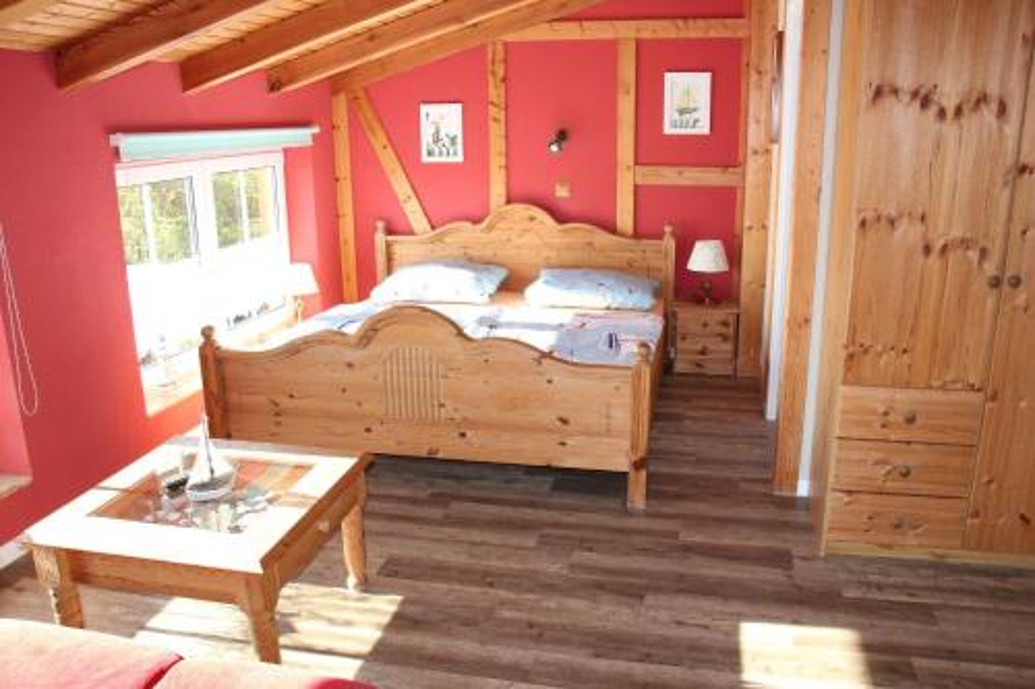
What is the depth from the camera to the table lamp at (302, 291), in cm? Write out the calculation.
Edges: (289, 263), (303, 318)
True size across the view ≈ 35.0 cm
Apparent size = √((303 − 289)² + (318 − 263)²) = 57 px
Focal length ≈ 850 px
Depth = focal length × true size / apparent size = 850 × 35.0 / 57 = 521.9 cm
